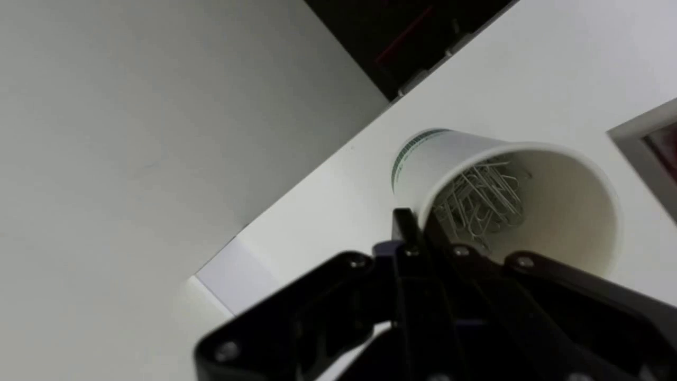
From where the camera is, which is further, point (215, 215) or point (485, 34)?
point (215, 215)

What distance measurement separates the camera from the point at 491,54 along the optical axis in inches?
13.48

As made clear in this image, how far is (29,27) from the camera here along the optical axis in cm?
57.3

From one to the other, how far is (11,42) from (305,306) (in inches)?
27.12

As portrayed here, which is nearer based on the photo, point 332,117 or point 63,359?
point 63,359

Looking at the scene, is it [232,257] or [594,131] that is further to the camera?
[232,257]

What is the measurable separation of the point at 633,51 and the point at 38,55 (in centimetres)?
72.9

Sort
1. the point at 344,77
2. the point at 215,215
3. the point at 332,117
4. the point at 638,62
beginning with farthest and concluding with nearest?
1. the point at 344,77
2. the point at 332,117
3. the point at 215,215
4. the point at 638,62

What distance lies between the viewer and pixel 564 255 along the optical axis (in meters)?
0.206

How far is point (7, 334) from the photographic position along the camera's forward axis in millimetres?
469

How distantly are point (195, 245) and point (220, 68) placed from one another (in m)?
0.393

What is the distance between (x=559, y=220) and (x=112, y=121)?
0.646 m

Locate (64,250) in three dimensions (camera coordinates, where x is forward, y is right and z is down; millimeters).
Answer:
(539, -384, 80)

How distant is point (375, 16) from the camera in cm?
121.4

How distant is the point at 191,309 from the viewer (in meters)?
0.619

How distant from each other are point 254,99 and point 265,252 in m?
0.391

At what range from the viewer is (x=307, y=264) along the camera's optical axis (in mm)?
613

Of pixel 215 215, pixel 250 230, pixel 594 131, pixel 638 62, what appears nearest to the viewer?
pixel 638 62

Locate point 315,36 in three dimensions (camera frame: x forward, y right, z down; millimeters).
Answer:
(1162, -79, -465)

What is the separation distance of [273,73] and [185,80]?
257 mm

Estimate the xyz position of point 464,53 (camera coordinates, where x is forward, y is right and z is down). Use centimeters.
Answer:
(35.1, 11.0, -12.5)

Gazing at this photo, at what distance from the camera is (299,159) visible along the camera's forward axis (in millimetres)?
914

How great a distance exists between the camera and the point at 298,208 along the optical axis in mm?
550
